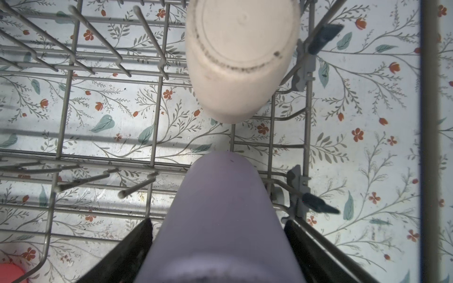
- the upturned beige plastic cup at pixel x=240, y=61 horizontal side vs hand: right
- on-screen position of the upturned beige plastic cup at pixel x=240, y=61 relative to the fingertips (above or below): above
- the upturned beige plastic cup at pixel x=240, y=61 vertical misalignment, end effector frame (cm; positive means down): -8.4
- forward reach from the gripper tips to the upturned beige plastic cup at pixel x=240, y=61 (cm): 1.6
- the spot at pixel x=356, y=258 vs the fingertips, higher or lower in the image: lower
